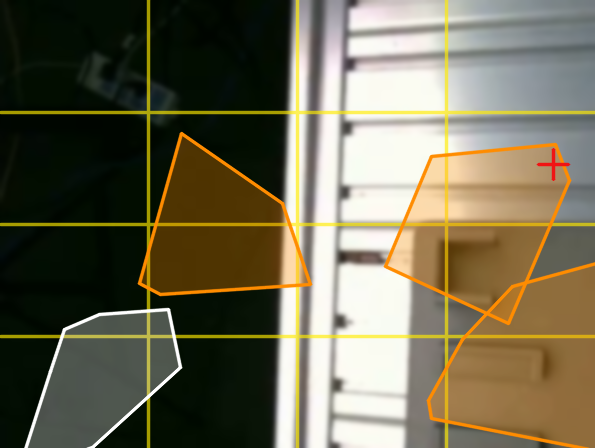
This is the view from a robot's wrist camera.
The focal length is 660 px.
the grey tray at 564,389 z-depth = 0.354 meters
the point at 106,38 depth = 1.425 meters
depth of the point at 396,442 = 0.387 meters
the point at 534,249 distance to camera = 0.369 meters
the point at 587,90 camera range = 0.376 meters
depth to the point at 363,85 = 0.417 meters
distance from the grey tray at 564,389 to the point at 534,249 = 0.080 meters
